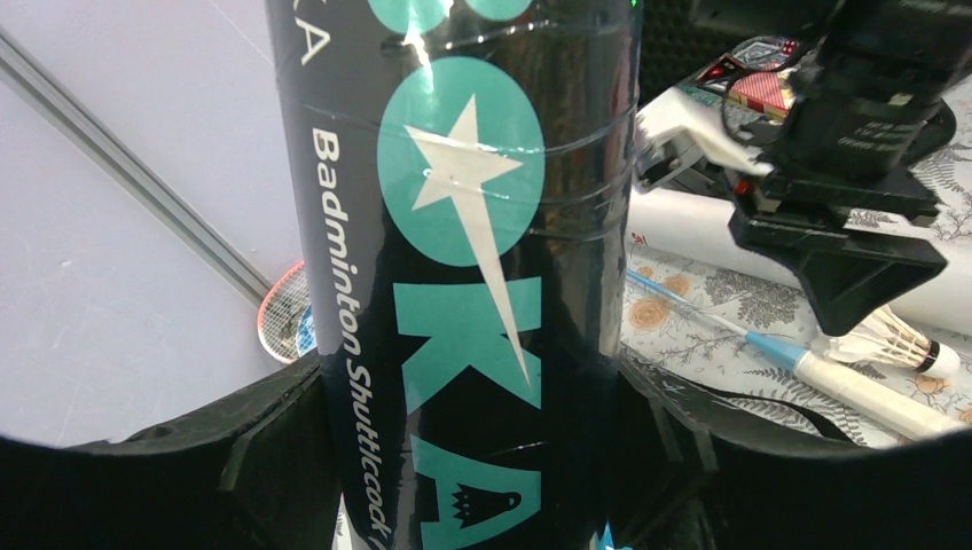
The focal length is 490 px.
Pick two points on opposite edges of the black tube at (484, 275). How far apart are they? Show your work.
Real span: about 5.5 cm
Endpoints: (308, 275), (622, 275)
Span in pixels = 622 - 308 = 314 px
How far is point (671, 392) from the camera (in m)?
0.094
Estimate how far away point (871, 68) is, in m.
0.216
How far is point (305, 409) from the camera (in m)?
0.091
